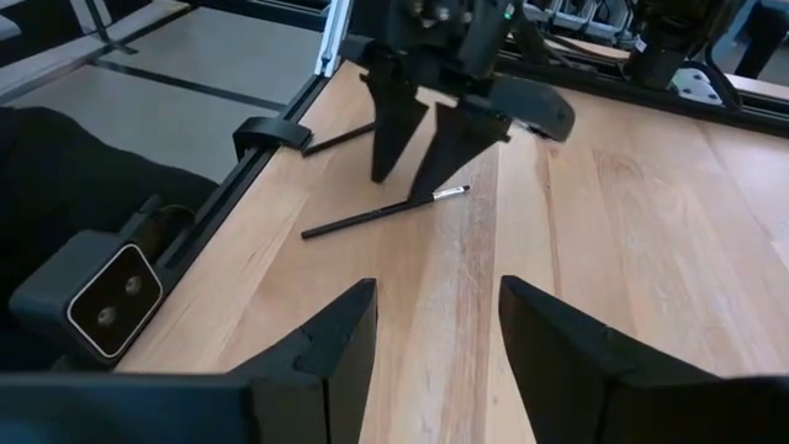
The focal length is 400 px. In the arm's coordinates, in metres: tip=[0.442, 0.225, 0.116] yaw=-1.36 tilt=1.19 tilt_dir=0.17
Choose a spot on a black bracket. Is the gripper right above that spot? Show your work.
Black bracket: pixel (273, 132)
Going straight down, the gripper lands: below the image
Error right in the image ≈ -0.109 m
Error up in the image ≈ 0.232 m
Image right, in the arm's axes = (cos(yaw), sin(yaw)) = (cos(-1.36), sin(-1.36)) = (0.209, -0.978)
Image up, in the arm's axes = (-sin(yaw), cos(yaw)) = (0.978, 0.209)
Move = error right × image right + error up × image up = -0.109 × (0.209, -0.978) + 0.232 × (0.978, 0.209) = (0.204, 0.155) m
Target = tip + move = (0.442, 0.225) + (0.204, 0.155) = (0.646, 0.380) m
Distance to move = √(0.204² + 0.155²) = 0.256 m
Lined up (within 0.02 m)? 0.256 ≥ 0.02, so no
